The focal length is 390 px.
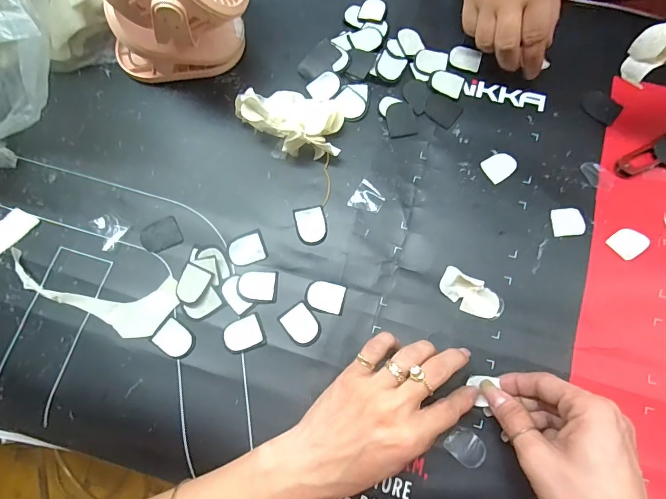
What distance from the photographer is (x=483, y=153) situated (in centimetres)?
36.0

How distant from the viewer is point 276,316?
0.330m

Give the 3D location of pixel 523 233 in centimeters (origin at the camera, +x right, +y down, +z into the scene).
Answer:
(16.6, -1.4, 33.9)

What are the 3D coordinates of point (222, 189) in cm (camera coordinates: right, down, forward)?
(-10.2, -5.5, 36.0)

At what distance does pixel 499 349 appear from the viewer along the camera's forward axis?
0.319 metres

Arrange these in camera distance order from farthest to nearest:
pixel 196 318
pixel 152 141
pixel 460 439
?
1. pixel 152 141
2. pixel 196 318
3. pixel 460 439

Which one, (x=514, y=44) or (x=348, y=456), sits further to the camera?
(x=514, y=44)

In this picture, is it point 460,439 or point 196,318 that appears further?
point 196,318

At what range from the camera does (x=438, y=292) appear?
0.331 metres

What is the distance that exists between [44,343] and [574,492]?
402 millimetres

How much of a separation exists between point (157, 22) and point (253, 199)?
0.151m

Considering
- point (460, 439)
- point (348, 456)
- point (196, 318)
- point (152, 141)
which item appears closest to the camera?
point (348, 456)

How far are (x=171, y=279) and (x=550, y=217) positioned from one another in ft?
1.100

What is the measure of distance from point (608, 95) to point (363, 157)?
0.796 ft

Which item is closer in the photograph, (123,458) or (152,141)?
(123,458)

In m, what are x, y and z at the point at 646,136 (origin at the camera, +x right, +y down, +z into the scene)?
(0.284, -0.103, 0.353)

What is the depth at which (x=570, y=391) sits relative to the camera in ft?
0.842

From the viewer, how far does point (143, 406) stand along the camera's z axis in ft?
1.029

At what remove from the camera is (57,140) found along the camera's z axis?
377 mm

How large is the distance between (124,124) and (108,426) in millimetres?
273

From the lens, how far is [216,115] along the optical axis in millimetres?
379

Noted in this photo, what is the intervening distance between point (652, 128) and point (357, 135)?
0.269 meters

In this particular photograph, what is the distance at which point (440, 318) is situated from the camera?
0.326 metres
